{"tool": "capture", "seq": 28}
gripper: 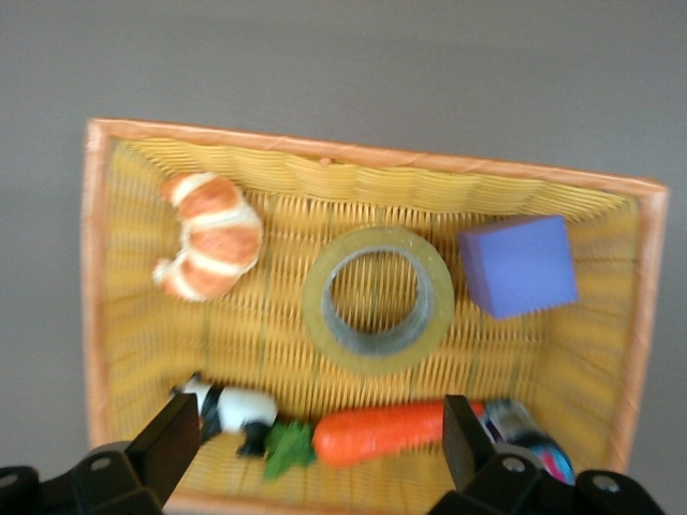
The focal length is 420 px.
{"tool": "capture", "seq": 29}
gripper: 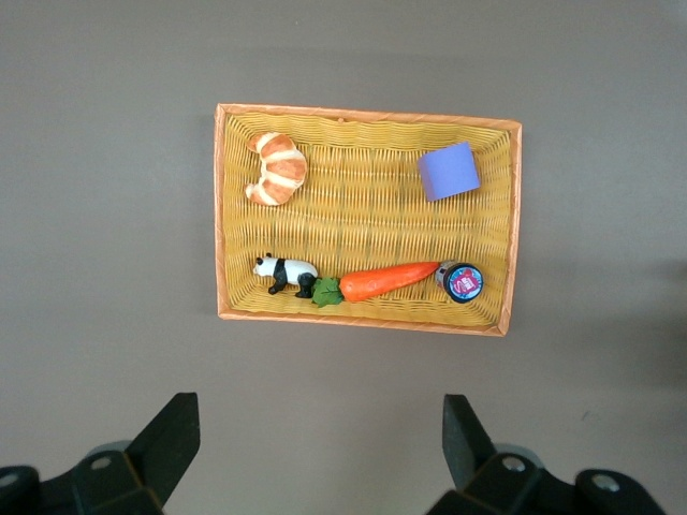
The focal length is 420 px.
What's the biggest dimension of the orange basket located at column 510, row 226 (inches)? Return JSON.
{"estimate_in": 15.7}
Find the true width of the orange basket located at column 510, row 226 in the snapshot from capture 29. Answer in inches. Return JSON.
{"estimate_in": 11.0}
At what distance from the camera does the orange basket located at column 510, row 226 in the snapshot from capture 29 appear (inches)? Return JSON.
{"estimate_in": 21.4}
